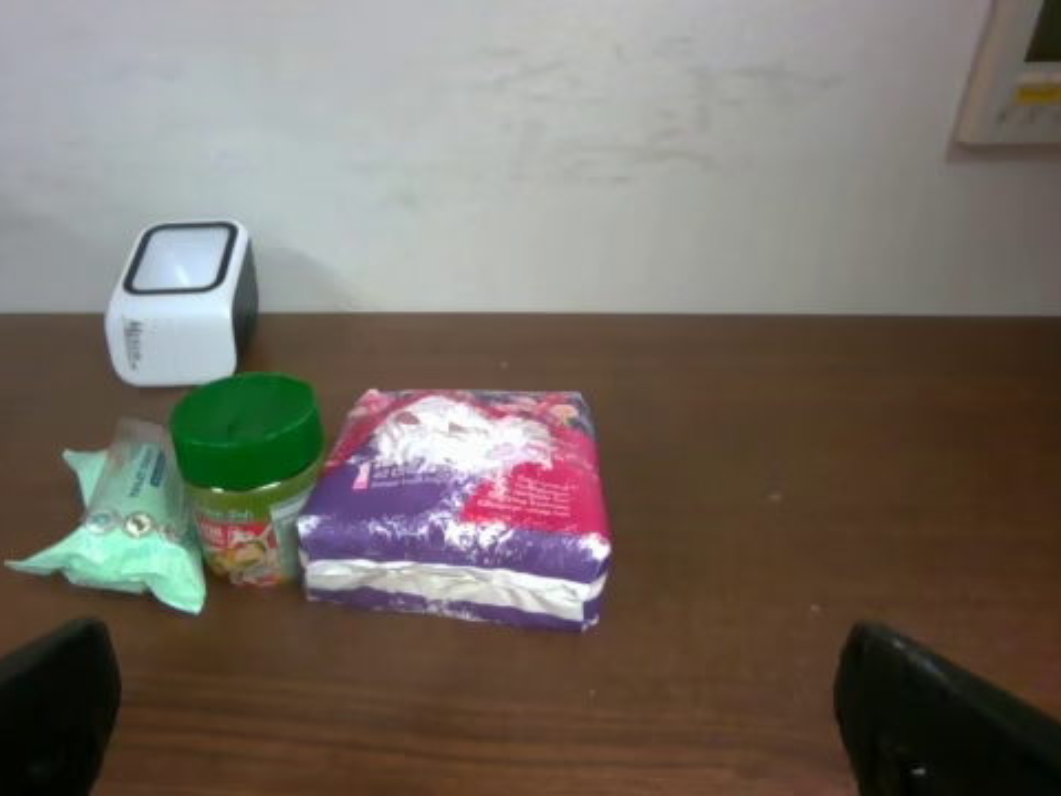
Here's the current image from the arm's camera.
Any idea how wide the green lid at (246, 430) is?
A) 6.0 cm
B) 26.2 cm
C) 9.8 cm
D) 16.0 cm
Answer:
A)
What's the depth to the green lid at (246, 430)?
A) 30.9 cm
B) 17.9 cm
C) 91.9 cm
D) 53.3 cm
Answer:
A)
